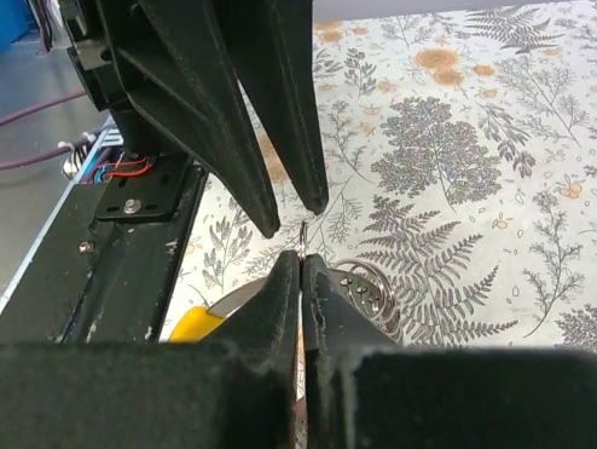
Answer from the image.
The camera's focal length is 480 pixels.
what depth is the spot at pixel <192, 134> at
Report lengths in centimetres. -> 16.8 centimetres
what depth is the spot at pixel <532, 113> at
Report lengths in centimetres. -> 43.0 centimetres
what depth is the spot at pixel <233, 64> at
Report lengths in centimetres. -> 17.6 centimetres
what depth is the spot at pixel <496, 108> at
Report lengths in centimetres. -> 44.1 centimetres
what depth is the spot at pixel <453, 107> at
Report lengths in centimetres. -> 45.2 centimetres
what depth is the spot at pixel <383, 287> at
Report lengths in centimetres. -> 32.4 centimetres
